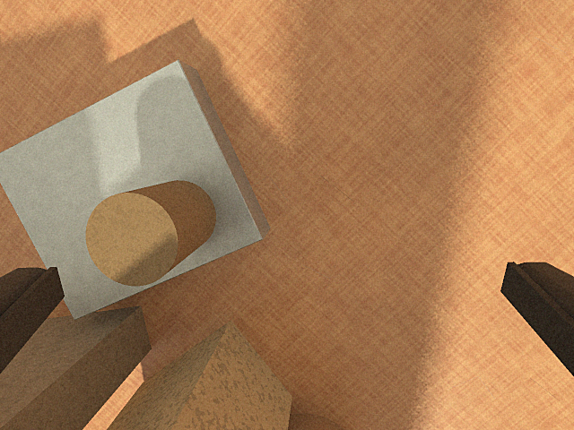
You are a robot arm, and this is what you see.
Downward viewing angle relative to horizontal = 79°
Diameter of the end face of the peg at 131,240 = 3.3 centimeters
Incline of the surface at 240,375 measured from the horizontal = 90°
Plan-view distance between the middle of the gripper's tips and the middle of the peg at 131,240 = 5.7 centimeters
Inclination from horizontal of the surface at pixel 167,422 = 90°
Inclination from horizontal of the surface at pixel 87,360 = 90°
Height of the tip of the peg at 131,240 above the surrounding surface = 4.9 centimeters
